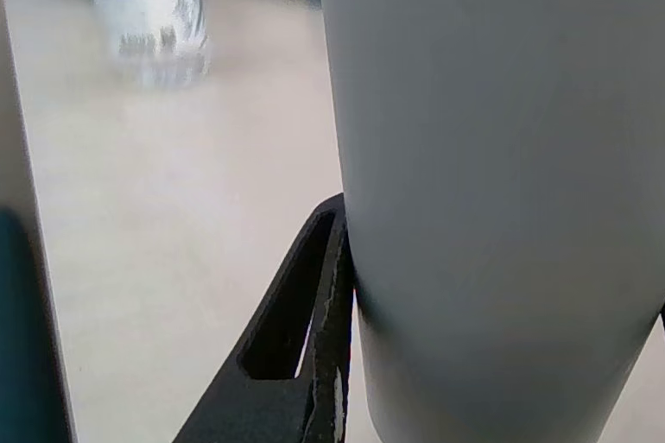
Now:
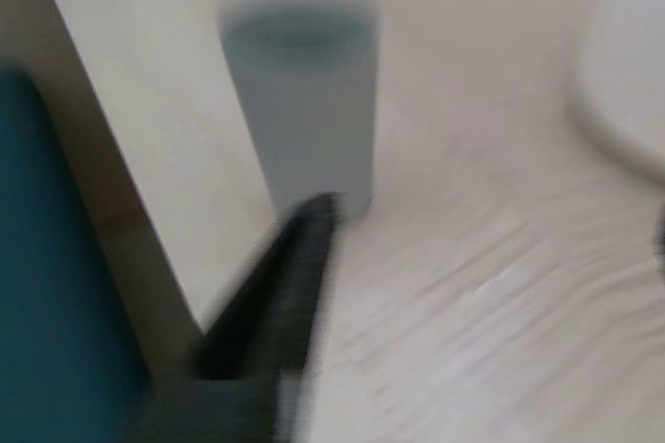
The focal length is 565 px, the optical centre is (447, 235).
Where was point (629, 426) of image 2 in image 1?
out of view
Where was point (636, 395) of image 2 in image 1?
out of view
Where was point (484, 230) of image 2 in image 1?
out of view
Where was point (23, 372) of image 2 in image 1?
out of view
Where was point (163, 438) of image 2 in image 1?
on the gripper
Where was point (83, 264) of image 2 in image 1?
out of view
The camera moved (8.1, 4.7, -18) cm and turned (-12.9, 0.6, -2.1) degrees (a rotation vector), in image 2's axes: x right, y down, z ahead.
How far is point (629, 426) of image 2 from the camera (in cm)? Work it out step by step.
Same point in image 1: out of view, so can't triangulate
Depth by eye ≈ 26.9 cm
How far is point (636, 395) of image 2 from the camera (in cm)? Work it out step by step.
Same point in image 1: out of view, so can't triangulate
Depth by eye ≈ 28.1 cm
